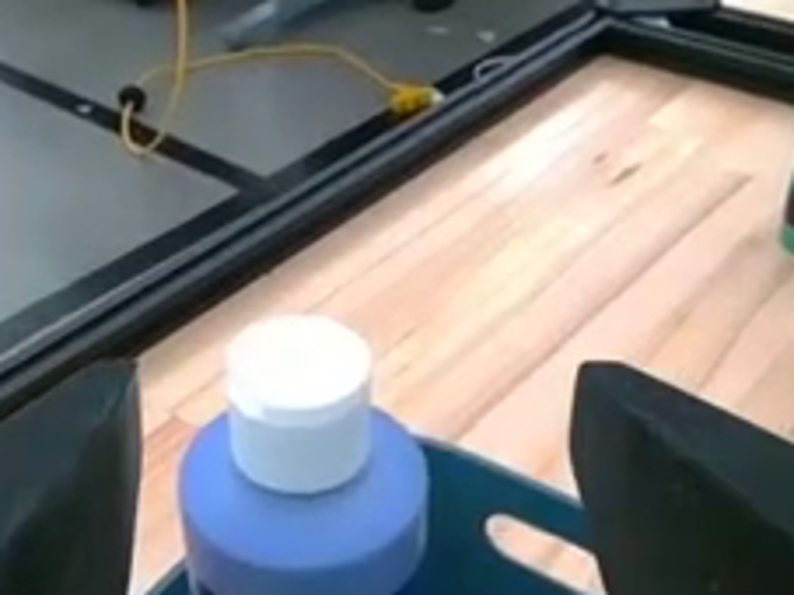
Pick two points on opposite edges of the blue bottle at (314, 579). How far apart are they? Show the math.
True size ~ 4.3 cm
Endpoints: (190, 579), (417, 579)
Size in the image = 417 - 190 = 227 px
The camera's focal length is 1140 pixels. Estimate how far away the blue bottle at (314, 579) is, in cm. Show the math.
Distance = focal length * true size / size in the image = 1140 * 4.3 / 227 = 21.6 cm
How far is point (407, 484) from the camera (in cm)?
21.7
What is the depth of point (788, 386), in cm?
44.4
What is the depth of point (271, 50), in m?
2.812
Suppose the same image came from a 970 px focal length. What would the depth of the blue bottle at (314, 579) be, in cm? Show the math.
Distance = focal length * true size / size in the image = 970 * 4.3 / 227 = 18.4 cm
